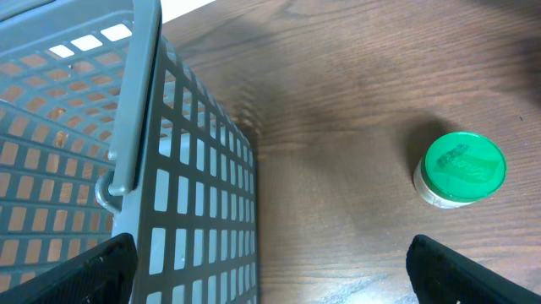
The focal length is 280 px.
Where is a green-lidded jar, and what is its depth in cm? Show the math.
Location: (459, 176)
Edges: (446, 135), (471, 202)
Span in pixels = √((471 - 446)² + (202 - 135)²) = 72 px
Real span ≈ 6.5 cm
Depth = focal length · real span / span in pixels = 280 · 6.5 / 72 = 25.3 cm
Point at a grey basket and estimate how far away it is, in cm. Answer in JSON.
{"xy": [124, 87], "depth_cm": 14.1}
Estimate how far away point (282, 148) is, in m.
0.408
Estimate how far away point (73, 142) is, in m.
0.371
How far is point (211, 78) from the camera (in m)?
0.489
